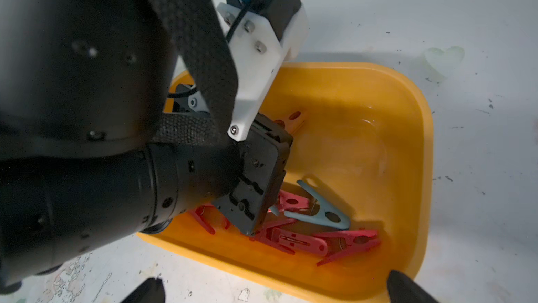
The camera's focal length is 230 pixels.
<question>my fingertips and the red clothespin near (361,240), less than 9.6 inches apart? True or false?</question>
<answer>true</answer>
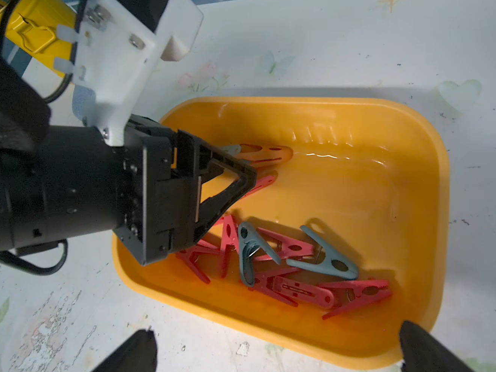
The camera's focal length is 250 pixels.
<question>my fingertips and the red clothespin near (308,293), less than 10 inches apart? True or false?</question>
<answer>true</answer>
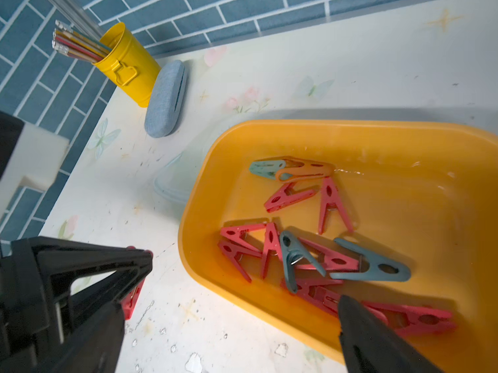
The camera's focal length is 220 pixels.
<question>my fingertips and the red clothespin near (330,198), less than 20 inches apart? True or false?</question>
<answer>true</answer>
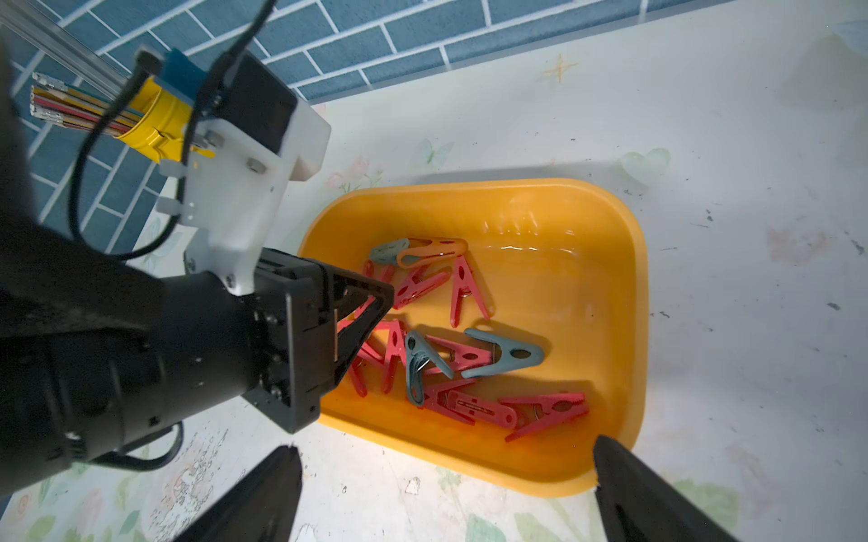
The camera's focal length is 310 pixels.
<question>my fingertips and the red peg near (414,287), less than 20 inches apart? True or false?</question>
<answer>true</answer>
